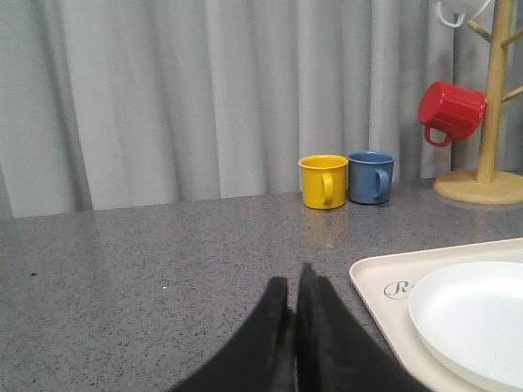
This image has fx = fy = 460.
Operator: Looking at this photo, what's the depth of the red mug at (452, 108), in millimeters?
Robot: The red mug at (452, 108) sits about 659 millimeters away.
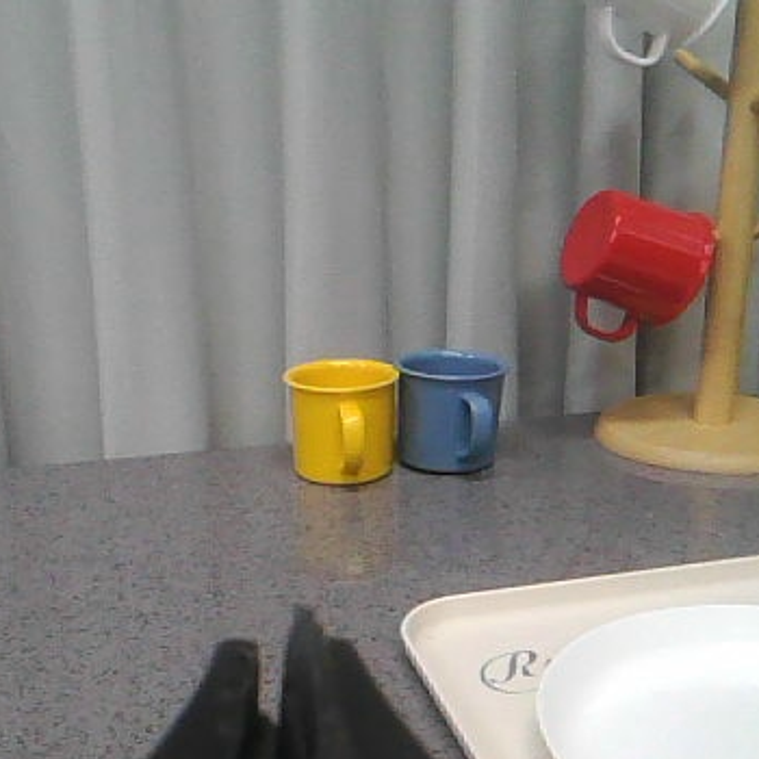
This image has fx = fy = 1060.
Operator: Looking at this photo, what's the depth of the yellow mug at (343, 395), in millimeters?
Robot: The yellow mug at (343, 395) sits about 665 millimeters away.
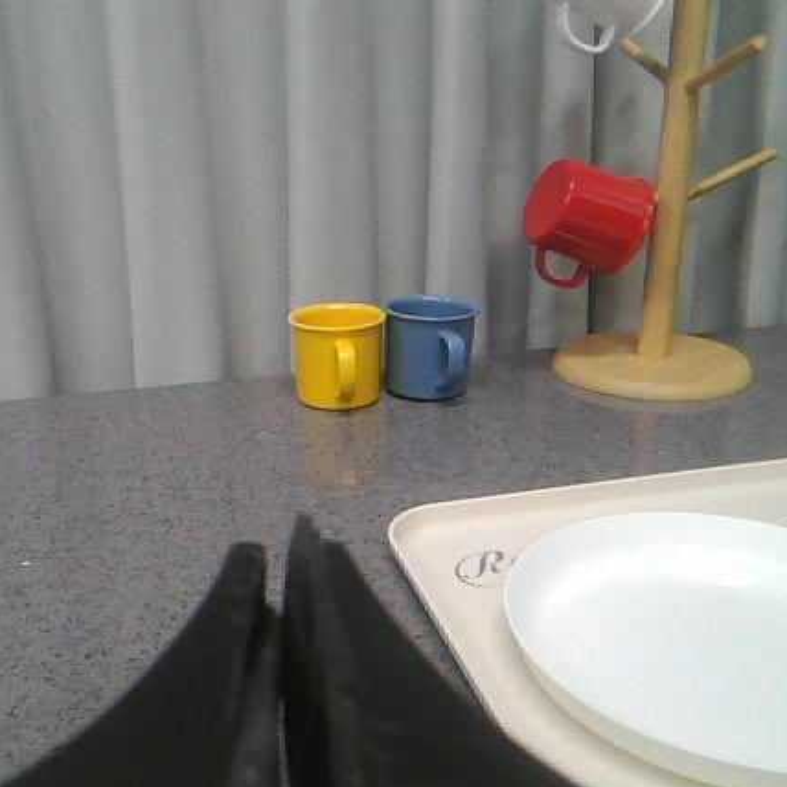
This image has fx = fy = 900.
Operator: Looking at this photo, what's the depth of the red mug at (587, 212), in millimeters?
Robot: The red mug at (587, 212) sits about 659 millimeters away.
